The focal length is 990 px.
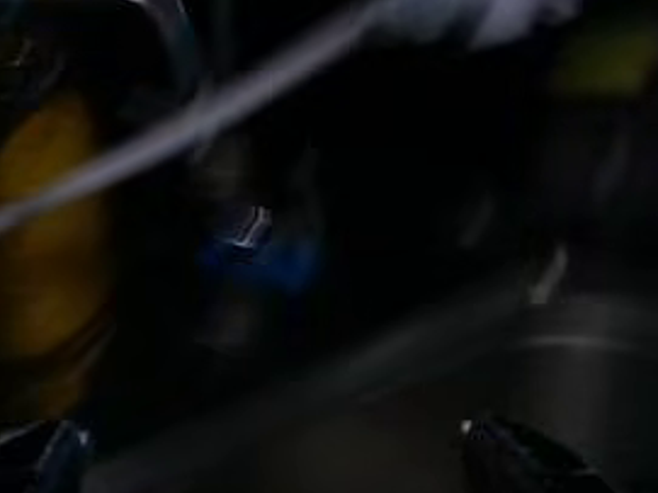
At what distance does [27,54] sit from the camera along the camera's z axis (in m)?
0.492

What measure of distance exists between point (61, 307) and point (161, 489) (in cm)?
11.5

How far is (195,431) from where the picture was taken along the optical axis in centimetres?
54.5

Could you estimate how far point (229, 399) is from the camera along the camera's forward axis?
1.878ft

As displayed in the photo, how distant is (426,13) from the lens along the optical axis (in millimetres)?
432

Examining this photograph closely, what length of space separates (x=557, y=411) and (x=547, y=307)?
0.255ft

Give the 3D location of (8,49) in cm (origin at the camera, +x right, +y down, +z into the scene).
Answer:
(-15.8, -9.8, 48.4)

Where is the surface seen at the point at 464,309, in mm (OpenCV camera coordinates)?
(92, 44, 704)

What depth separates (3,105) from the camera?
499 mm

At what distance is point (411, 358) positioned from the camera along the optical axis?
25.58 inches

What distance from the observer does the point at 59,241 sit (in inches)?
20.58

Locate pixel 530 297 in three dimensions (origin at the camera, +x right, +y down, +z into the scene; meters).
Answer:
(0.144, 0.037, 0.743)

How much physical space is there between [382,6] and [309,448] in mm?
265

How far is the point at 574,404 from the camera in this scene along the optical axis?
0.715m

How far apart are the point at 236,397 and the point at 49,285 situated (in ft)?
0.419

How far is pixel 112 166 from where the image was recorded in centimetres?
48.3

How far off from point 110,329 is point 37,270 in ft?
0.233

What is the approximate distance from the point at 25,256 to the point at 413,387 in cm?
26.3
